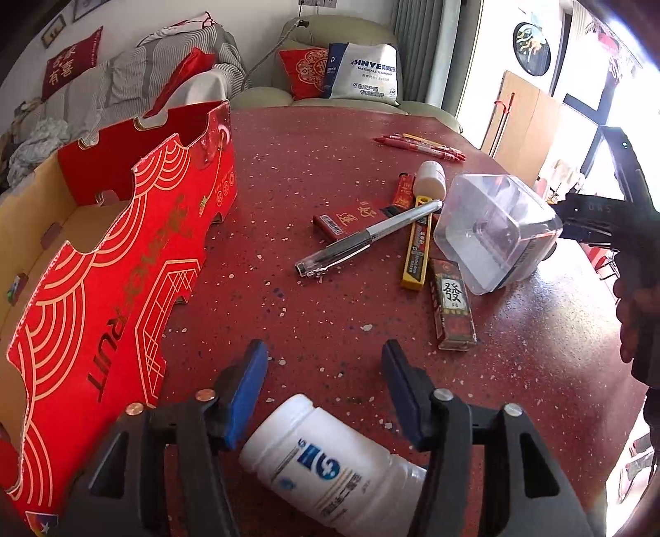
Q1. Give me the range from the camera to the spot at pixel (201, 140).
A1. roughly 12.2 centimetres

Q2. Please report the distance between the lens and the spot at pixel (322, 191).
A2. roughly 22.7 centimetres

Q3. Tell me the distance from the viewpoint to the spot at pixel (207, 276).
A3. roughly 15.4 centimetres

